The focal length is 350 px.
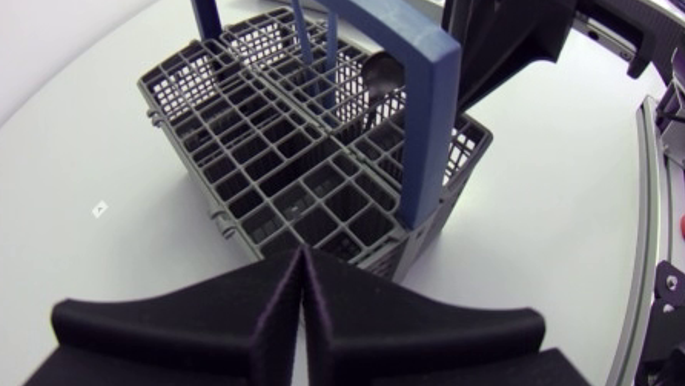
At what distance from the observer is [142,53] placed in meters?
0.458

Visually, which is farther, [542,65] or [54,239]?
[542,65]

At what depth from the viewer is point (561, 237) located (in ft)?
0.925

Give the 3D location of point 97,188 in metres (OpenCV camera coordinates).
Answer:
(-0.271, 0.000, 0.318)

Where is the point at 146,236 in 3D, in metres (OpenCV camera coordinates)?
(-0.183, 0.044, 0.290)

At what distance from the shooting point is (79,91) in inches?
16.35

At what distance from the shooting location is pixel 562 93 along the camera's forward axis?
388mm

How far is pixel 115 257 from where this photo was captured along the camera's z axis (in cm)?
27.6

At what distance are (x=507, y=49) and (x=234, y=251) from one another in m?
0.251

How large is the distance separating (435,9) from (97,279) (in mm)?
536

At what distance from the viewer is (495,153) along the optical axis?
33.5 cm

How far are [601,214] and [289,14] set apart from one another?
1.199 ft

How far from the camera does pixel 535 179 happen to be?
31.7 cm

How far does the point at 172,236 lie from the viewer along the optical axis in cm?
29.0

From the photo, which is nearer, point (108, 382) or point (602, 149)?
point (108, 382)

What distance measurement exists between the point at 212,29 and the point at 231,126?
0.314 ft

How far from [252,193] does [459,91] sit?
0.116 metres

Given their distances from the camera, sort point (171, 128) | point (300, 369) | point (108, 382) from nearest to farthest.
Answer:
1. point (108, 382)
2. point (171, 128)
3. point (300, 369)

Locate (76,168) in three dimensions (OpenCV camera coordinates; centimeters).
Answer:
(-32.3, -2.3, 33.3)

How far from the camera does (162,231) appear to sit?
0.960ft

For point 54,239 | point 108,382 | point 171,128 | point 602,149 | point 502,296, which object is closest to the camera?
point 108,382

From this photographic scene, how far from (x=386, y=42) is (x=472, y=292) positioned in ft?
0.727

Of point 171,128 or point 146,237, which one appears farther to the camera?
point 146,237
